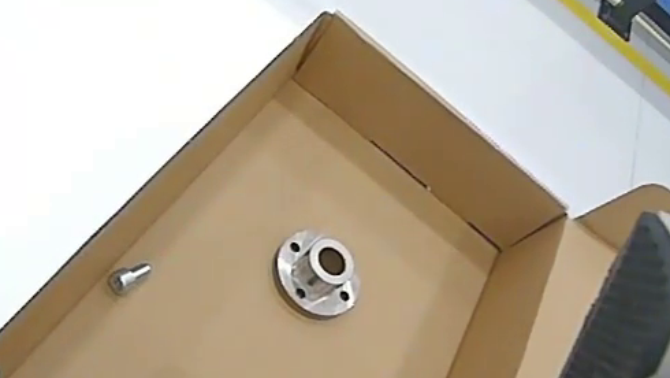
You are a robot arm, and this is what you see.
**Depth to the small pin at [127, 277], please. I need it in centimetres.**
33.5 centimetres

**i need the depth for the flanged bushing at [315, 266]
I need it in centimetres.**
37.2 centimetres

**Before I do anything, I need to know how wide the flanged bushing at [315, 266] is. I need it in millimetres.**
46 millimetres

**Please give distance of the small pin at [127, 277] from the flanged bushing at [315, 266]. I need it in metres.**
0.101 metres

